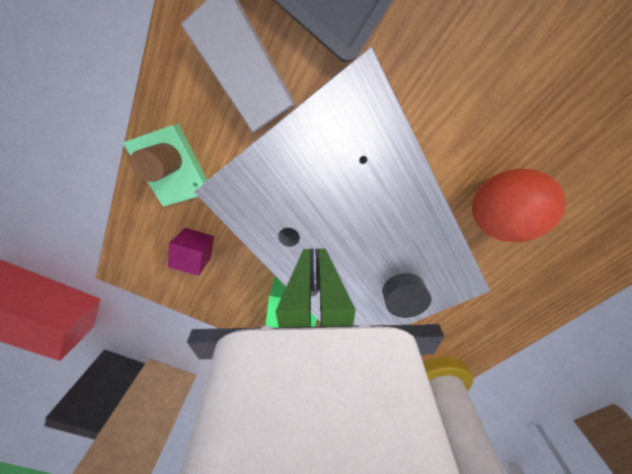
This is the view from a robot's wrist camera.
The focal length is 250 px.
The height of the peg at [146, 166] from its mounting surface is 32 millimetres.
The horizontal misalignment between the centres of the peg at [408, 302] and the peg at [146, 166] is 245 millimetres.
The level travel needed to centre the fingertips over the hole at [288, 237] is 35 millimetres.
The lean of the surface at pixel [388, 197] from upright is 90°.
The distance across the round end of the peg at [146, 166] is 28 millimetres.
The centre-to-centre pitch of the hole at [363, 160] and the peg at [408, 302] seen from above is 123 millimetres.
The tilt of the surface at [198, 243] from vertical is 0°.
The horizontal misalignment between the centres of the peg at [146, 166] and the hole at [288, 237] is 132 millimetres.
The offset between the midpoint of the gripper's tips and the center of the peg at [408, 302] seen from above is 109 millimetres.
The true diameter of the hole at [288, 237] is 18 millimetres.
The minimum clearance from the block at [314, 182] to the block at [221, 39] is 4 millimetres.
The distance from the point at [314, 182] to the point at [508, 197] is 162 millimetres.
